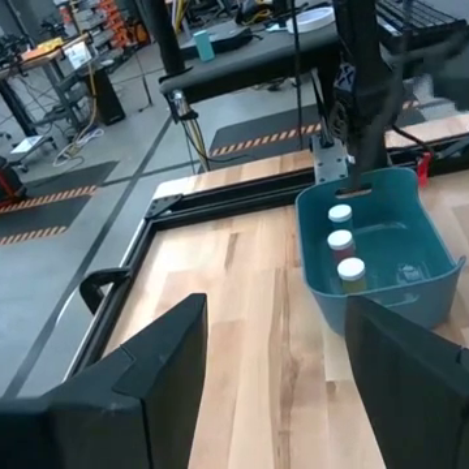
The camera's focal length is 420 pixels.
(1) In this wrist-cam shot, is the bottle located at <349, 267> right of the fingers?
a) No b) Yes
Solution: b
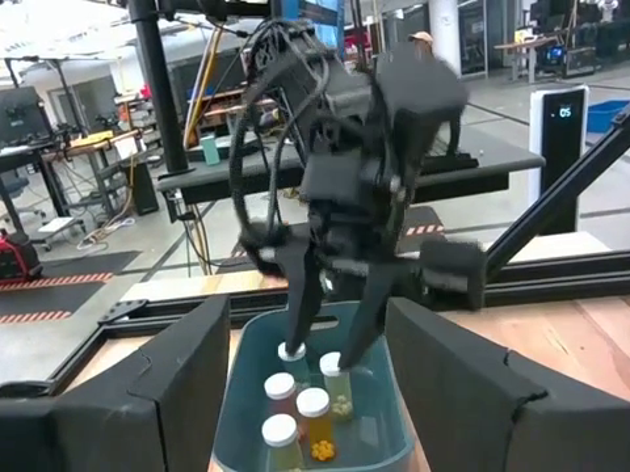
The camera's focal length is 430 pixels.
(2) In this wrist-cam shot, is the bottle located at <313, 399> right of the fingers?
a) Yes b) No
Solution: a
